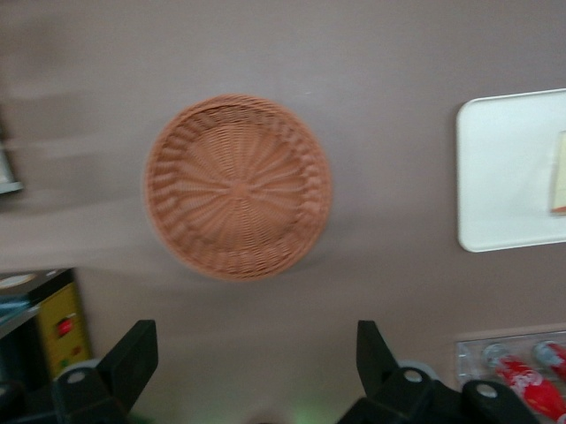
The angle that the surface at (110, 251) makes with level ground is 0 degrees.
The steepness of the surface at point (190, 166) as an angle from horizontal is 3 degrees.
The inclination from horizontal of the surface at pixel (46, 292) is 90 degrees.
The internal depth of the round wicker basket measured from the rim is 1.8 in.
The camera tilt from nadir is 11 degrees.
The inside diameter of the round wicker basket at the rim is 10.8 in.
